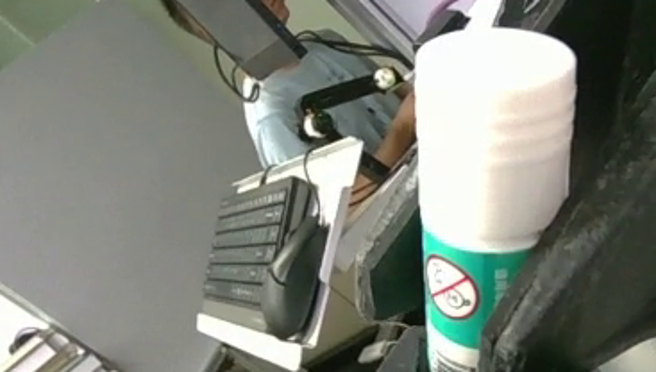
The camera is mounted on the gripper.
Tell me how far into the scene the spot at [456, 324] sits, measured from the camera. 10.5cm
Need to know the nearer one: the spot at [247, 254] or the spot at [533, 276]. The spot at [533, 276]
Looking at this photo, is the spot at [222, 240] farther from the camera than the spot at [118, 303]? Nope
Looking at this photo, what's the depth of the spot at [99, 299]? 223.0cm
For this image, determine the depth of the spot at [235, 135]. 266.8cm
